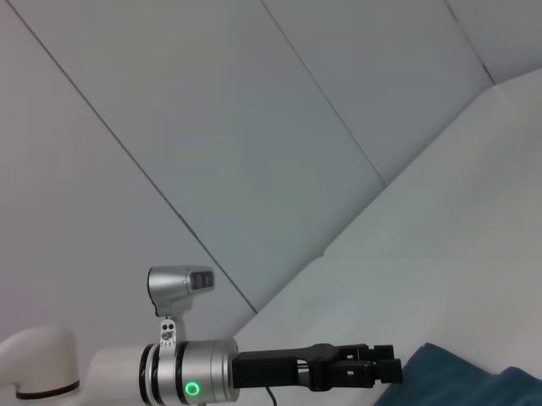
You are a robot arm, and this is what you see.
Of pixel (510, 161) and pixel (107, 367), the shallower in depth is pixel (107, 367).
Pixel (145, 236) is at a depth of 34.1 inches.
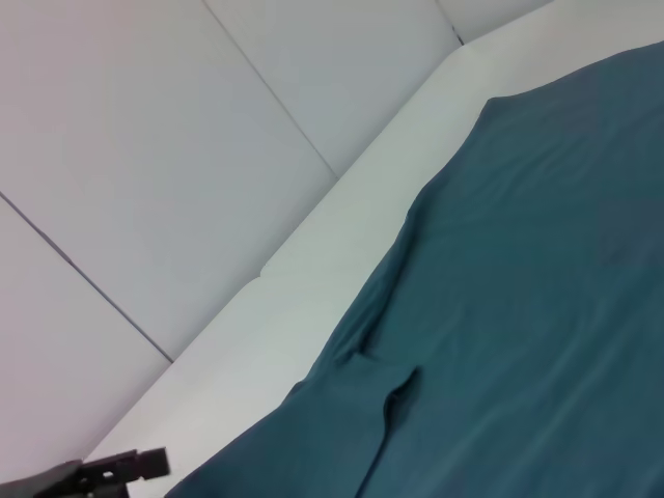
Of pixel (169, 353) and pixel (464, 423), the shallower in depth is pixel (464, 423).
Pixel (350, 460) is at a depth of 16.2 inches.
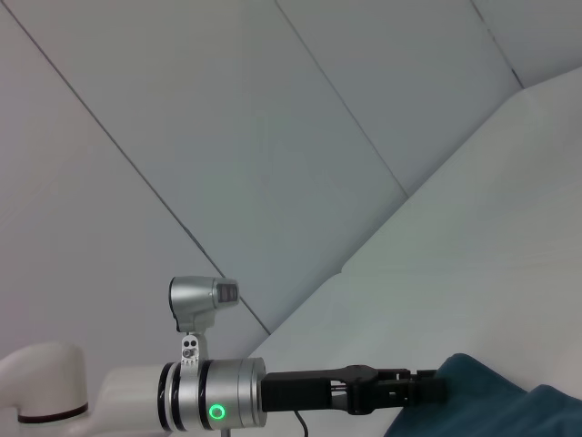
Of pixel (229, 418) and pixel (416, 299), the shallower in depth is pixel (229, 418).
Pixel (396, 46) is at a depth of 42.1 inches.
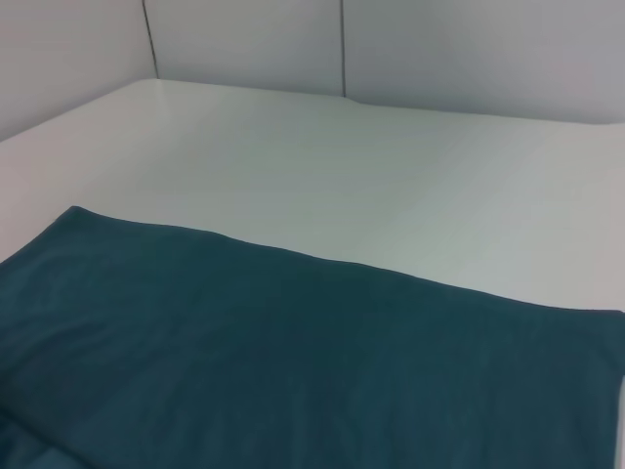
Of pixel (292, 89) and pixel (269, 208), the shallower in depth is pixel (269, 208).
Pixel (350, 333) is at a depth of 17.3 inches.
